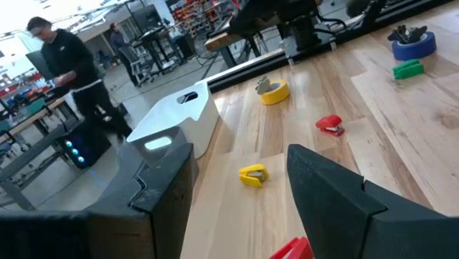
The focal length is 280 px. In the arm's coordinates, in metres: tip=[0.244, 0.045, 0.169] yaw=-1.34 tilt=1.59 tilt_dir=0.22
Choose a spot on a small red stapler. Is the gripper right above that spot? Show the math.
Small red stapler: at (329, 123)
Where the gripper would land: below the image
Error right in the image ≈ 0.093 m
Error up in the image ≈ 0.278 m
Image right, in the arm's axes = (cos(yaw), sin(yaw)) = (cos(-1.34), sin(-1.34)) = (0.229, -0.973)
Image up, in the arm's axes = (-sin(yaw), cos(yaw)) = (0.973, 0.229)
Move = error right × image right + error up × image up = 0.093 × (0.229, -0.973) + 0.278 × (0.973, 0.229) = (0.292, -0.027) m
Target = tip + move = (0.244, 0.045) + (0.292, -0.027) = (0.536, 0.018) m
Length of the move = √(0.292² + (-0.027)²) = 0.293 m
Lined up (within 0.02 m)? 0.293 ≥ 0.02, so no
